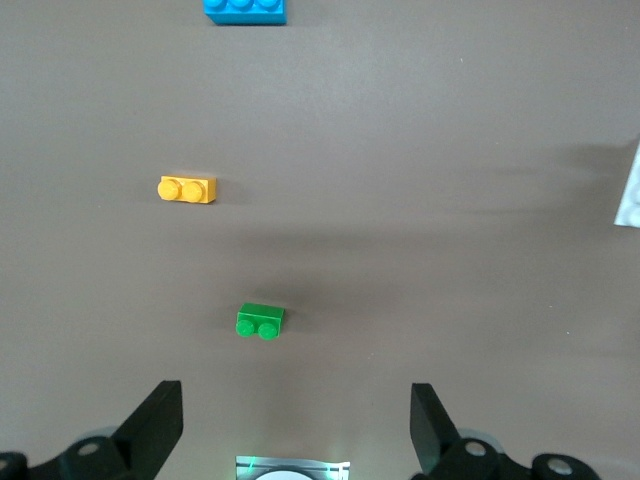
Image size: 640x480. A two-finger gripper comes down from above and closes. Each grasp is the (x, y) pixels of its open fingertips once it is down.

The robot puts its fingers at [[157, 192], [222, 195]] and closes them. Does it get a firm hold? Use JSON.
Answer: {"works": true}

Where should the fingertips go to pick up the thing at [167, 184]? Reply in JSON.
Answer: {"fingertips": [[189, 206], [190, 170]]}

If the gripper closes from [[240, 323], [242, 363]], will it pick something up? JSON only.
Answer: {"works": false, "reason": "finger_hits_object"}

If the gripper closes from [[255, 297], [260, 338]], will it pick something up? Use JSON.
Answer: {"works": true}

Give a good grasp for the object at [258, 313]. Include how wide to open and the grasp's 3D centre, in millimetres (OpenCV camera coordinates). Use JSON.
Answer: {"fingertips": [[259, 342], [262, 294]], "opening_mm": 77, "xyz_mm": [-91, 109, 565]}

